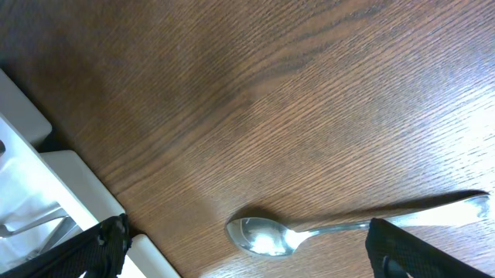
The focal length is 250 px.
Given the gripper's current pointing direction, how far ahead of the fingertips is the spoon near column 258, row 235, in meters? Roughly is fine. 0.08 m
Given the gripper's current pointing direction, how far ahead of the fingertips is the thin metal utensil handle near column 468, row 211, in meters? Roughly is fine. 0.06 m
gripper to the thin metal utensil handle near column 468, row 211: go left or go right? right
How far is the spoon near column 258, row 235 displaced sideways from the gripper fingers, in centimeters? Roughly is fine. 1 cm right
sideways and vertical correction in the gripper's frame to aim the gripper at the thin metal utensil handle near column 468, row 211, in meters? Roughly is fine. 0.15 m right, then 0.04 m down
